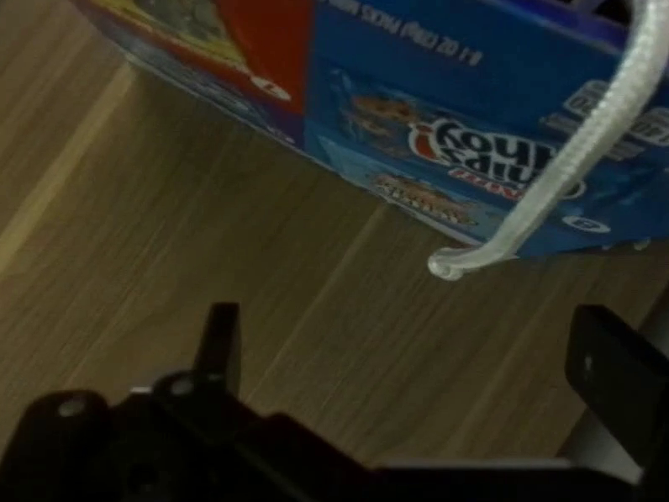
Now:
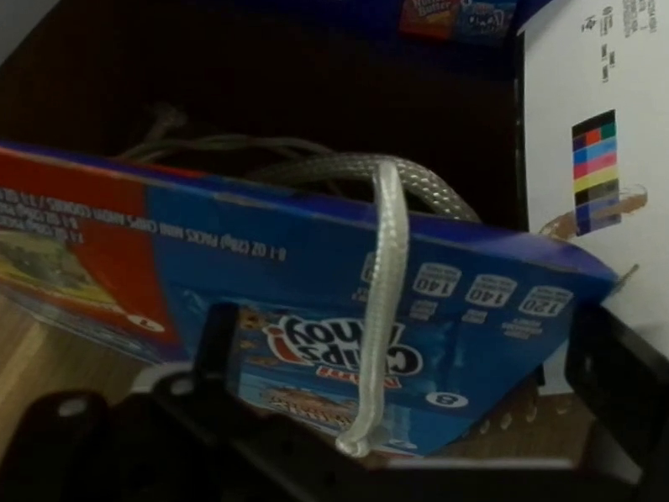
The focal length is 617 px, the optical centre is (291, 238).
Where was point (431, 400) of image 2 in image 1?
[567, 221]
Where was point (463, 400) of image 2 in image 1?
[604, 228]
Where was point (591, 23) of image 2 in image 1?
out of view
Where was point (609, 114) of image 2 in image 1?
out of view
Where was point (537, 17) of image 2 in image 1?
out of view
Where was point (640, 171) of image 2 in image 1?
out of view
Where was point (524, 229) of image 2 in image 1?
out of view
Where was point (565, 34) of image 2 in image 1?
out of view
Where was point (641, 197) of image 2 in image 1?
out of view
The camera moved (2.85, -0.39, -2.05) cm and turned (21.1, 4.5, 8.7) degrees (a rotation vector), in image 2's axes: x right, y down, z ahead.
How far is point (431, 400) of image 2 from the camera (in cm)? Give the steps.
Same point in image 1: (567, 221)
Lens distortion: small
Corrected for the turn = (567, 221) rotated by (-21.1, -4.5, -8.7) degrees = (533, 413)
Shift in x = 533 - 431 = 102 px
Pixels from centre = 533 - 291 = 242 px
Depth = (focal length * move right - pixels from centre * move ahead) / shift = (617 * 2.85 - 242 * (-2.05)) / 102 = (1758.45 - (-496.1)) / 102 = 2254.55 / 102 = 22.1 cm
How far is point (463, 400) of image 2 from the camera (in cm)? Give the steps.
Same point in image 1: (604, 228)
Lens distortion: small
Corrected for the turn = (604, 228) rotated by (-21.1, -4.5, -8.7) degrees = (571, 414)
Shift in x = 571 - 463 = 108 px
Pixels from centre = 571 - 291 = 280 px
Depth = (focal length * move right - pixels from centre * move ahead) / shift = (617 * 2.85 - 280 * (-2.05)) / 108 = (1758.45 - (-574)) / 108 = 2332.45 / 108 = 21.6 cm
